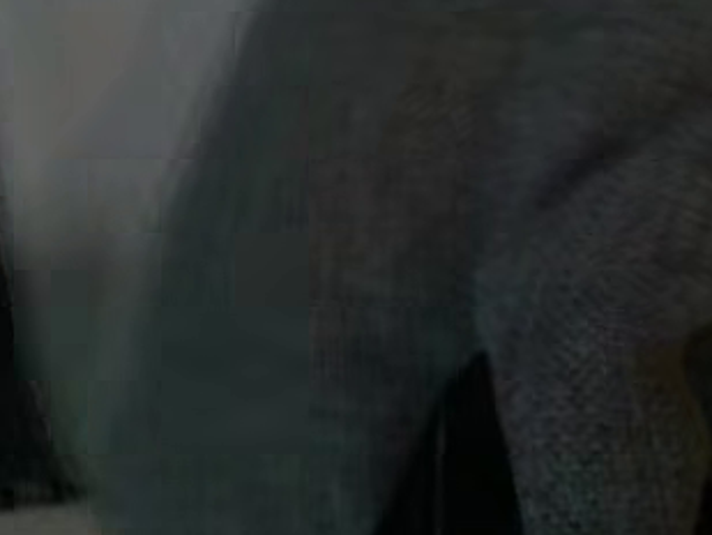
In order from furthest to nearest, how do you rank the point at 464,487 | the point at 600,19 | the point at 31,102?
1. the point at 31,102
2. the point at 600,19
3. the point at 464,487

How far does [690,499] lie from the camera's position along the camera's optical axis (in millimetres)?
71

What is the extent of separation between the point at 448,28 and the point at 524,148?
0.03m

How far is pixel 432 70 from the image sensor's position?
0.12 metres

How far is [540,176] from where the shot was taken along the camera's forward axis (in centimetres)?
9.6

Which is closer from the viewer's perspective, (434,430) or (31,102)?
(434,430)

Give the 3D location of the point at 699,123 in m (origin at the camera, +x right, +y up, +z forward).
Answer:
(0.034, 0.014, 0.089)

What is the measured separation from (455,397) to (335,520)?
0.03 meters

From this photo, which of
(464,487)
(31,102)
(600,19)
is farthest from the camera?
(31,102)

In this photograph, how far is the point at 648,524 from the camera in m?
0.07

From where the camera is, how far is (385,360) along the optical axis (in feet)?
0.36

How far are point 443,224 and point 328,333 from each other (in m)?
0.02

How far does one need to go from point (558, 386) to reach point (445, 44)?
0.207 ft

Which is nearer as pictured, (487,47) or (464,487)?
(464,487)

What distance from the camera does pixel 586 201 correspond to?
0.282 ft

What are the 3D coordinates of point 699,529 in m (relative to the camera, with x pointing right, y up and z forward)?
(0.028, -0.021, 0.074)

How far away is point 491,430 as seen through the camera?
0.263 ft

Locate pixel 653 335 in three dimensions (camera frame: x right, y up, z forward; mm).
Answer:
(26, -6, 78)

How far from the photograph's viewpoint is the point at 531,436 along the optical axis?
0.08m

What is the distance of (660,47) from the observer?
3.92 inches

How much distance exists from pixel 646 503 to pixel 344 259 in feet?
0.20
